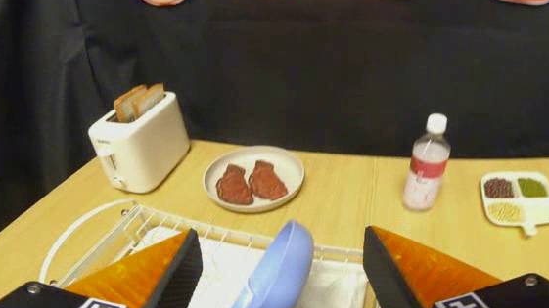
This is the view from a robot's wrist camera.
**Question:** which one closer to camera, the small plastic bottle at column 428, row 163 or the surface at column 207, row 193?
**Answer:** the small plastic bottle at column 428, row 163

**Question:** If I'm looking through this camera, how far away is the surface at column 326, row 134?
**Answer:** 73.5cm

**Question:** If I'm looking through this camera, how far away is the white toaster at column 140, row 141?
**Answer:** 53.0cm

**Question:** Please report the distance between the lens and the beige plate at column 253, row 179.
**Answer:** 57.7cm

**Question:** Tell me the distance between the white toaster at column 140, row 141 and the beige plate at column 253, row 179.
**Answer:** 21.6cm

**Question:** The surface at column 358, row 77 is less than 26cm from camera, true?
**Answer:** no

